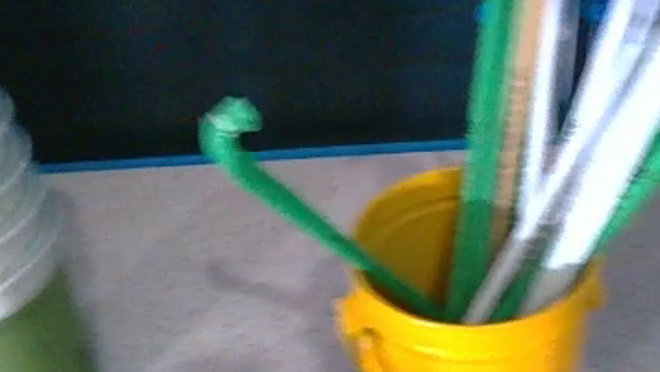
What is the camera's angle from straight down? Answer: 55 deg
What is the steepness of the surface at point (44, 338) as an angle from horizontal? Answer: 86 deg
